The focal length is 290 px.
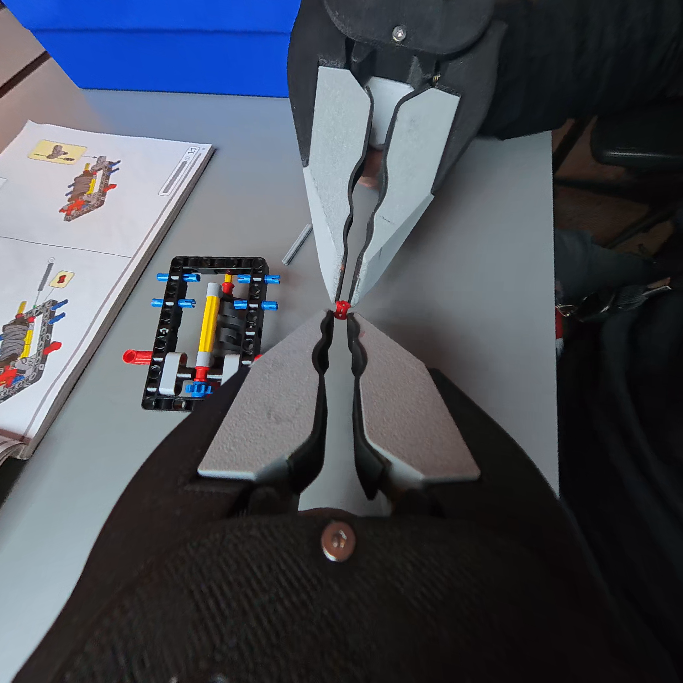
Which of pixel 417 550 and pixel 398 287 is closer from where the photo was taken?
pixel 417 550

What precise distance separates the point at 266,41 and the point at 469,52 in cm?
22.1

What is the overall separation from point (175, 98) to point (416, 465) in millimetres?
416

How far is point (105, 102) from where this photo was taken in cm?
30.5

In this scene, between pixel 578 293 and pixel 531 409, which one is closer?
pixel 531 409

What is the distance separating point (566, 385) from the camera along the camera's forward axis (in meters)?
0.228

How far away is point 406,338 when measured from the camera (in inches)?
7.09

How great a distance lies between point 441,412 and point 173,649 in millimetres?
69

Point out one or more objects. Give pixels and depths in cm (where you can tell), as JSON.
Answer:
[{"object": "loose grey axle", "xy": [297, 244], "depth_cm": 20.9}, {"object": "open instruction booklet", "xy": [92, 240], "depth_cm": 22.0}, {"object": "blue bin", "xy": [166, 44], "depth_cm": 26.4}, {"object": "grey table", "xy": [480, 332], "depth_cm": 17.9}, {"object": "small red bush", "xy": [341, 310]}, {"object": "black frame assembly", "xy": [207, 332], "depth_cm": 15.5}]

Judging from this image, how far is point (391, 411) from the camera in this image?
8.0 cm

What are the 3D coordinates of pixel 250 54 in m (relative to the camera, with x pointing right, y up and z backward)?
(-0.082, 0.260, -0.261)

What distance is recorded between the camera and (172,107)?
29.5 cm

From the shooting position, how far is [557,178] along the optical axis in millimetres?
1045

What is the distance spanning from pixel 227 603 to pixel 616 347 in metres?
0.267

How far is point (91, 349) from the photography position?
0.613 ft

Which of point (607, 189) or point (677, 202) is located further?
point (607, 189)

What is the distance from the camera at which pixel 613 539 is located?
193mm

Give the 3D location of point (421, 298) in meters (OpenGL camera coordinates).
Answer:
(0.053, 0.028, -0.191)
